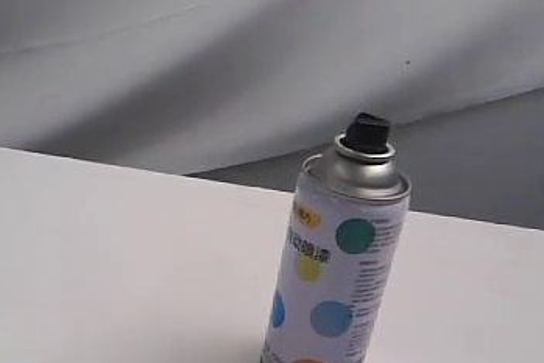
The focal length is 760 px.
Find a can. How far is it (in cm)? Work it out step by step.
Position in the image: (332, 295)
Edges: (286, 243), (389, 273)
Size in pixels = √((389 - 286)² + (273 - 243)²) = 107 px
Physical size ≈ 5.6 cm
Depth = focal length · physical size / size in pixels = 760 · 5.6 / 107 = 39.8 cm
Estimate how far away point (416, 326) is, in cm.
52.8
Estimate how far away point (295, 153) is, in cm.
92.8
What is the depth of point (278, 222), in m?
0.64
